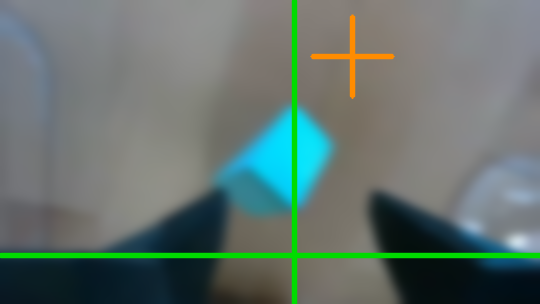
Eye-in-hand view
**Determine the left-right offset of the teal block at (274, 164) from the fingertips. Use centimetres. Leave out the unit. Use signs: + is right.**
-0.9

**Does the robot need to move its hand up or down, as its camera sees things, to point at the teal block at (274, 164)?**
up

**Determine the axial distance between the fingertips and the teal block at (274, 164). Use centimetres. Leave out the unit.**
0.9

